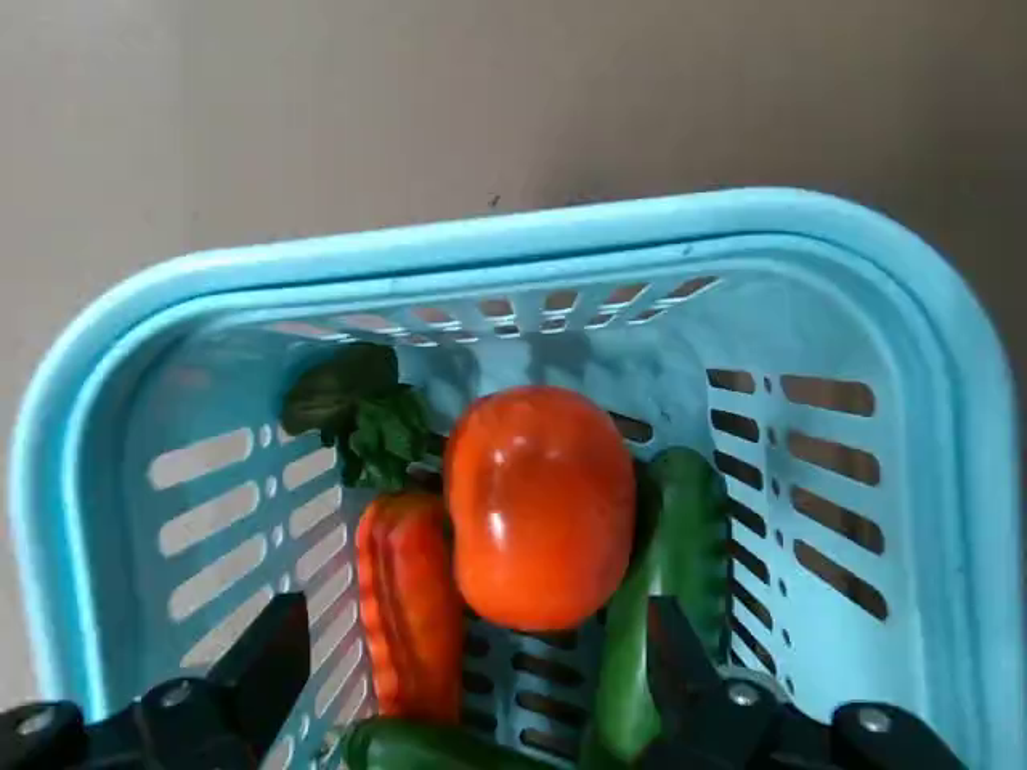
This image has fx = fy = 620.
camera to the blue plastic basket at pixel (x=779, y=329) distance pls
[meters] ~0.175 meters.
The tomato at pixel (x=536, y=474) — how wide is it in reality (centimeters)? ~6.3 centimeters.
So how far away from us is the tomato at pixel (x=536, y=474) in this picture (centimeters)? ~19.9 centimeters.
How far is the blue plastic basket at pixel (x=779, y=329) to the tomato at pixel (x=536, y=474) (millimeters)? ~84 millimeters.
